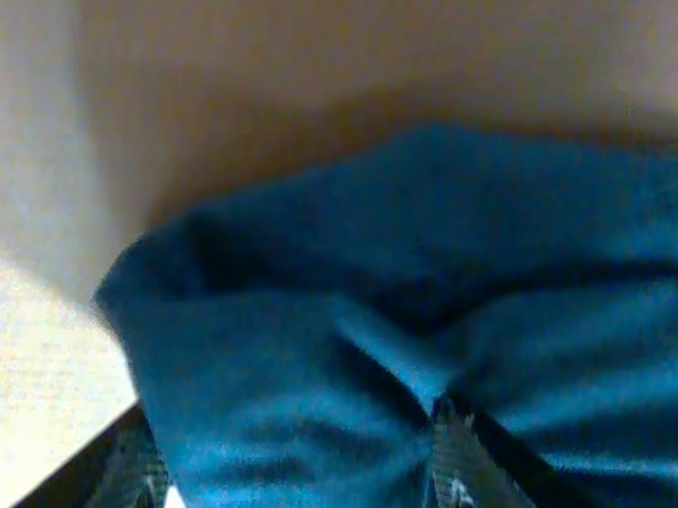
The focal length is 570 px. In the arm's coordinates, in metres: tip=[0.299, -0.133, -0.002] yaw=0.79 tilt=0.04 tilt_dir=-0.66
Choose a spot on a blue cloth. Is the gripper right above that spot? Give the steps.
Blue cloth: pixel (610, 288)
Where the gripper would land: (297, 409)
Error right in the image: about 0.052 m
Error up in the image: about 0.022 m
Image right, in the arm's axes = (cos(yaw), sin(yaw)) = (cos(0.79), sin(0.79)) = (0.704, 0.710)
Image up, in the arm's axes = (-sin(yaw), cos(yaw)) = (-0.710, 0.704)
Move = error right * image right + error up * image up = 0.052 * (0.704, 0.710) + 0.022 * (-0.710, 0.704) = (0.021, 0.052) m
New position = tip + move = (0.299, -0.133) + (0.021, 0.052) = (0.320, -0.081) m
Length of the move = sqrt(0.021^2 + 0.052^2) = 0.056 m
Lined up (within 0.02 m)? 0.056 >= 0.02, so no
